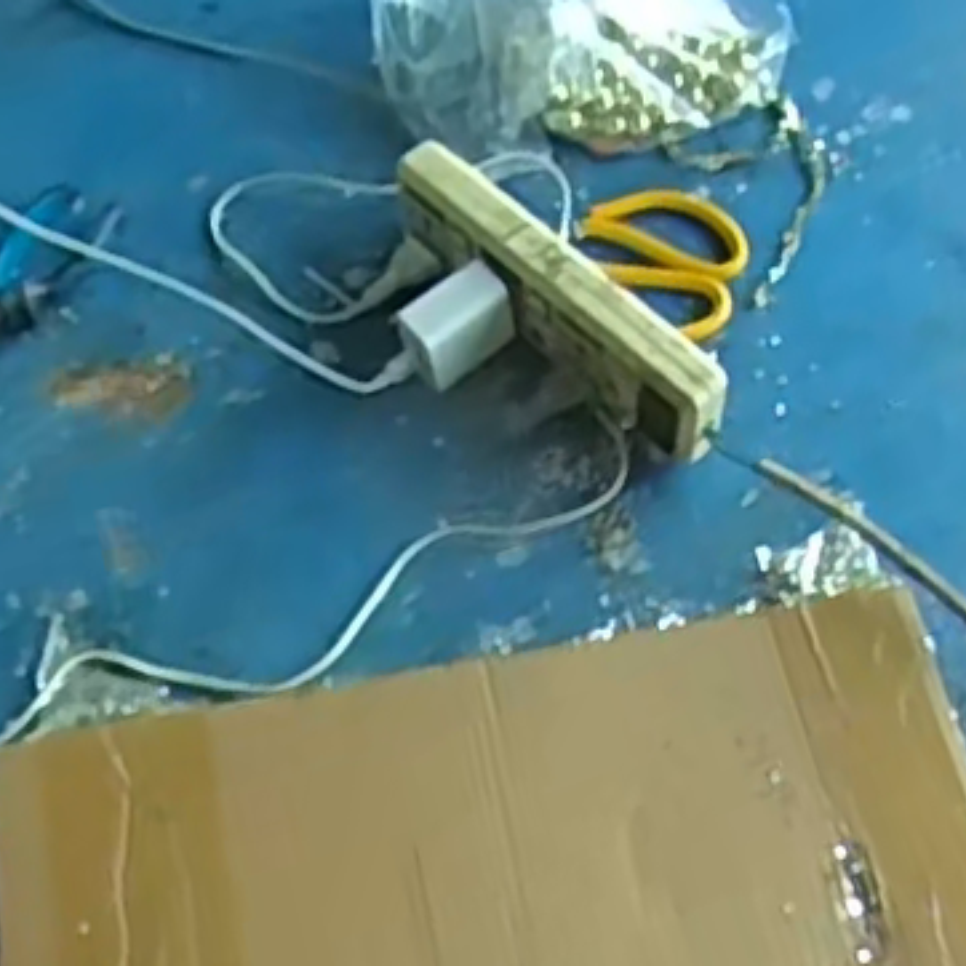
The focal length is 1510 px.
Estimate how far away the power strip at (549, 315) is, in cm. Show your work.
Edge pixels: (396, 170), (717, 430)
Real size: about 20.9 cm
Size in the image = sqrt((717 - 396)^2 + (430 - 170)^2) = 413 px
Distance from the camera = focal length * real size / size in the image = 1510 * 20.9 / 413 = 76.4 cm
